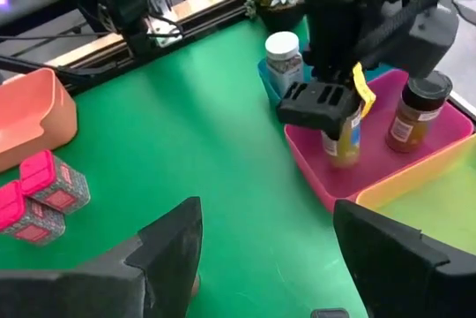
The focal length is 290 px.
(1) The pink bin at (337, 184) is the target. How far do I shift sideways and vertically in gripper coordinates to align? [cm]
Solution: right by 11.4 cm / down by 10.8 cm
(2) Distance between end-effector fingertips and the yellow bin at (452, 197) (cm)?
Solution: 33.8 cm
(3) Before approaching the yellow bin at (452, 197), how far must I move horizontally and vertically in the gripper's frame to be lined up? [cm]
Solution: right by 24.2 cm / down by 10.6 cm
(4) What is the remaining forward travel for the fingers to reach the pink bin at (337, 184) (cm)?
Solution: 25.3 cm
